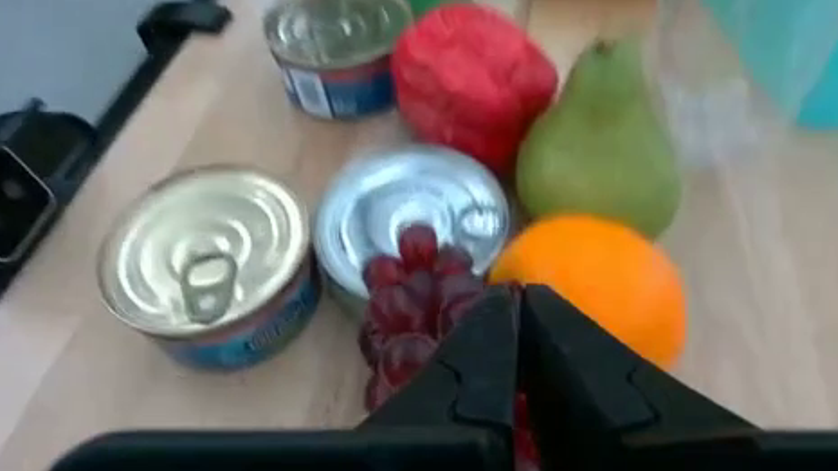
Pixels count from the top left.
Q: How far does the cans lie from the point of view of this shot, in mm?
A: 237
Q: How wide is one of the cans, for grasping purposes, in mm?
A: 85
